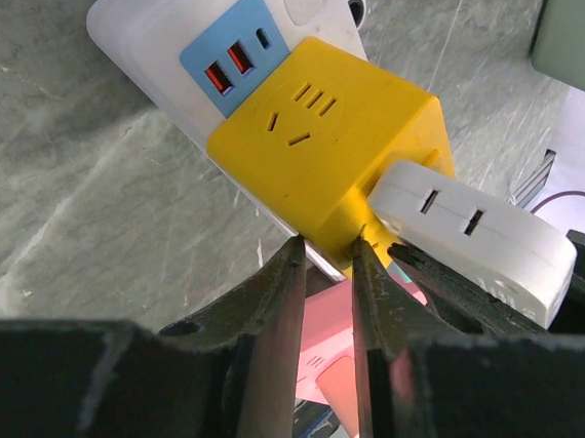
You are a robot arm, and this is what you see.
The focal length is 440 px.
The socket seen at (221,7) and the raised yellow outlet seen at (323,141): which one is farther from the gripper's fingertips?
socket
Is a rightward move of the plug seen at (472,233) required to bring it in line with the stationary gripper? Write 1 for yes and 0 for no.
0
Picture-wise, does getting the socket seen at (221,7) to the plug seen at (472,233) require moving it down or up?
down
